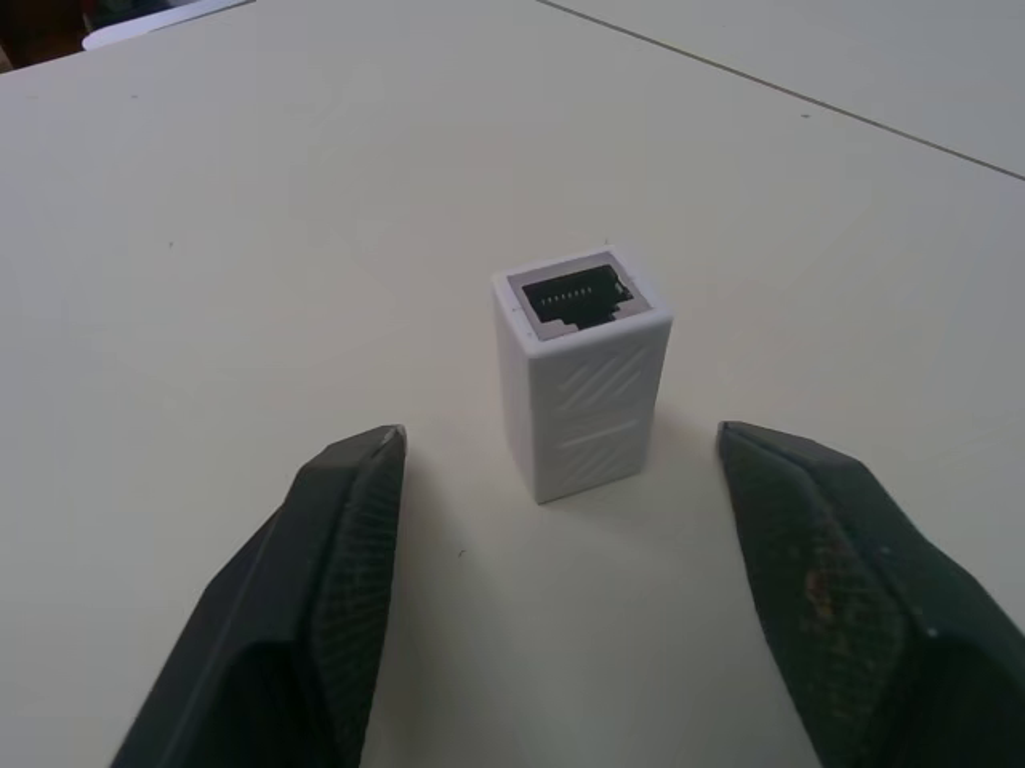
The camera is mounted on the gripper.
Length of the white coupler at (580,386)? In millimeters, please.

36 millimeters.

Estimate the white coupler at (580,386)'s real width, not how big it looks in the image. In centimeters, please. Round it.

2 centimeters.

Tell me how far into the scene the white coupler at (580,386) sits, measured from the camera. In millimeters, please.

87 millimeters.

